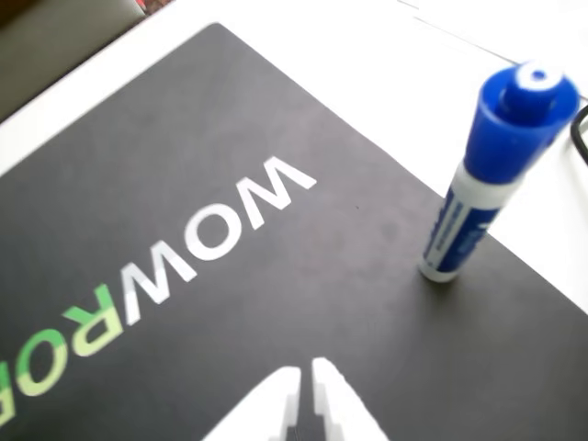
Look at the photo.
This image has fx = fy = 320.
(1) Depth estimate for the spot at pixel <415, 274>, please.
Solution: 163 mm from the camera.
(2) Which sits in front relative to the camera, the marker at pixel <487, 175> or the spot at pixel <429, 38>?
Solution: The marker at pixel <487, 175> sits closer.
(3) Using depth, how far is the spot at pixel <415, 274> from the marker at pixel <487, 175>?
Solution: About 88 mm.
